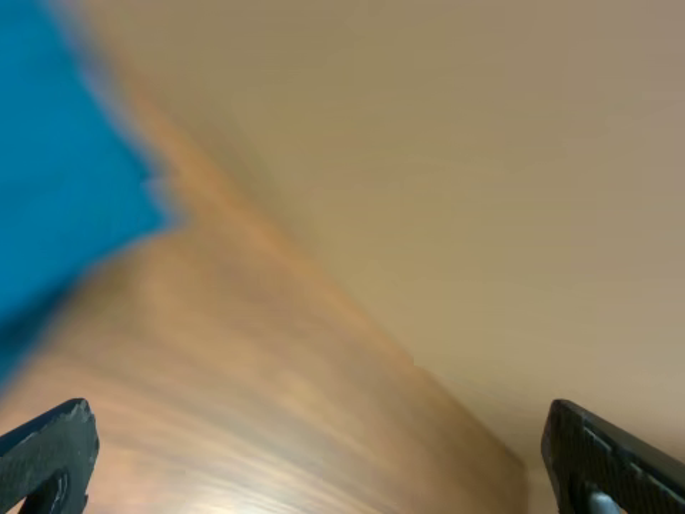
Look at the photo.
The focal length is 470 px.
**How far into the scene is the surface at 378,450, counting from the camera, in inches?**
Roughly 25.6 inches.

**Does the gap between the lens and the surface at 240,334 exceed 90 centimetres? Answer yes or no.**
No.

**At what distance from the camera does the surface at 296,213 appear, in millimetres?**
Roughly 524 millimetres.

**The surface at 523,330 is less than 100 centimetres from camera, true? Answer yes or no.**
Yes.

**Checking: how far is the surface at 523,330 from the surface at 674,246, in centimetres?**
Roughly 22.0 centimetres.

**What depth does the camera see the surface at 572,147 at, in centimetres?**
Roughly 35.8 centimetres.

